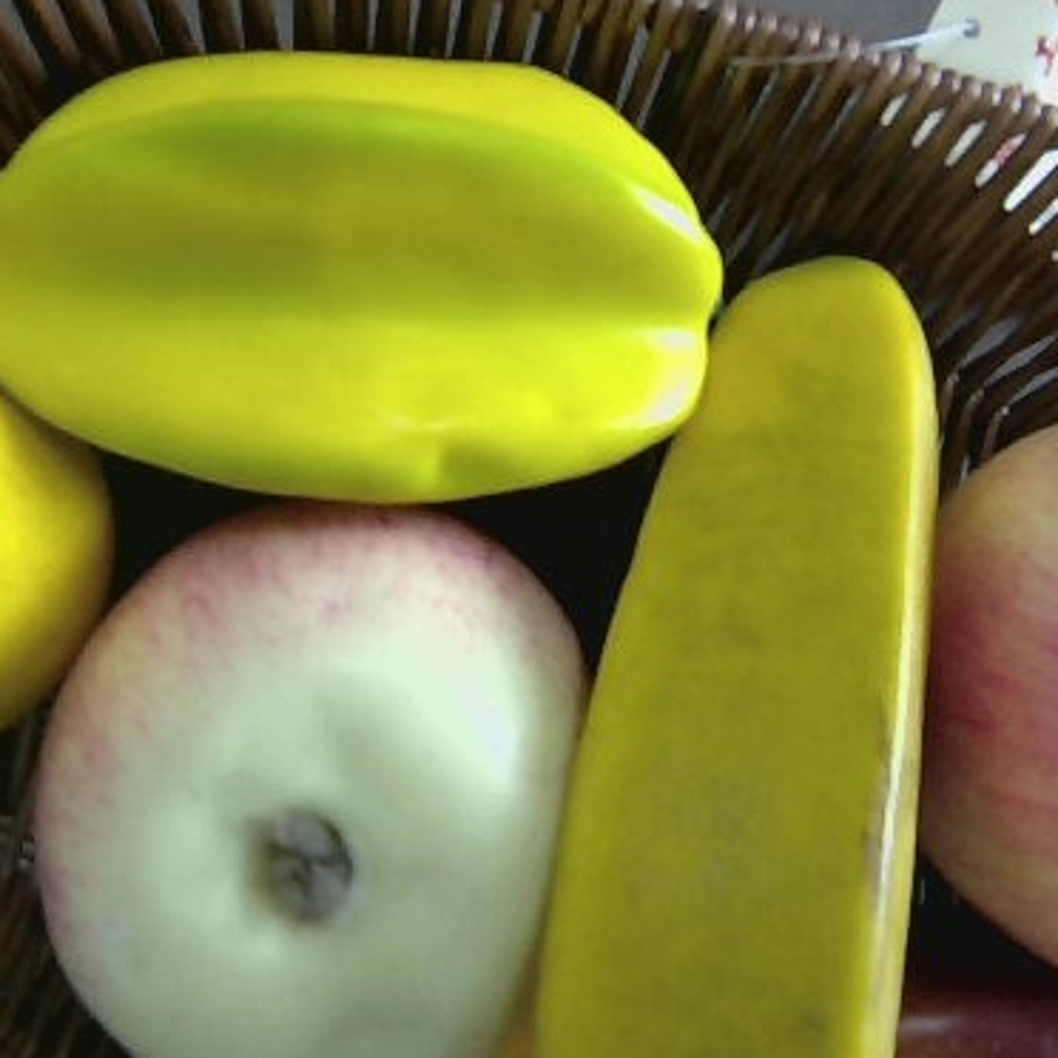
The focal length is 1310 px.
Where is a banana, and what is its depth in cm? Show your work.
Position in the image: (732, 894)
Opposite edges: (602, 665), (918, 769)
Size in pixels = sqrt((918 - 602)^2 + (769 - 665)^2) = 333 px
Real size: about 3.8 cm
Distance = focal length * real size / size in pixels = 1310 * 3.8 / 333 = 14.9 cm
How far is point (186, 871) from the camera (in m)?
0.153
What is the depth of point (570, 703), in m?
0.165
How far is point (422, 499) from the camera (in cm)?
16.7
